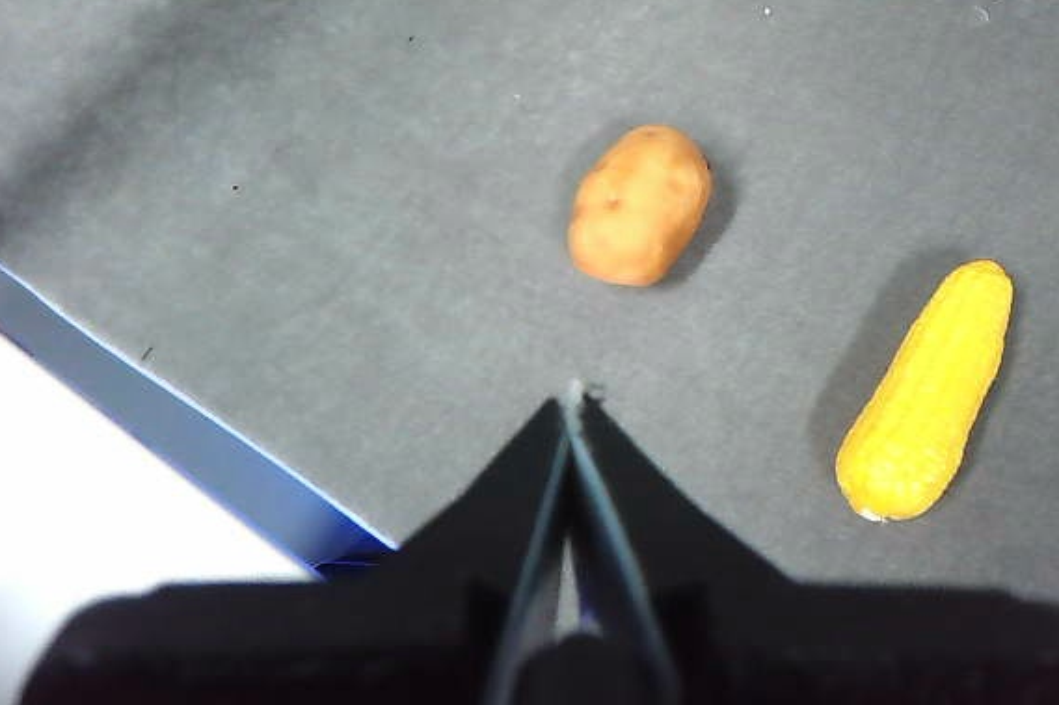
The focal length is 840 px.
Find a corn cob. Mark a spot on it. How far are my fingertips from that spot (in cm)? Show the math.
Where the fingertips would meet: pixel (572, 417), depth: about 13.4 cm
Corn cob: pixel (929, 389), depth: about 36.2 cm
Ahead = object depth - fingertip depth = 36.2 - 13.4 = 22.8 cm
Right of the fingertips: about 15.3 cm
Down from the fingertips: about 3.2 cm
Straight-line distance = sqrt(ahead^2 + right^2 + down^2) = sqrt(22.8^2 + 15.3^2 + 3.2^2) = 27.6 cm
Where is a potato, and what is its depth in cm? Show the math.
Pixel: (639, 201)
Edge pixels: (597, 278), (680, 133)
Size in pixels = sqrt((680 - 597)^2 + (278 - 133)^2) = 167 px
Real size: about 8.7 cm
Distance from the camera = focal length * real size / size in pixels = 840 * 8.7 / 167 = 43.8 cm
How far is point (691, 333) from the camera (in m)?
0.433
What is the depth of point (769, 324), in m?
0.428
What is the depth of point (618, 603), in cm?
8.9
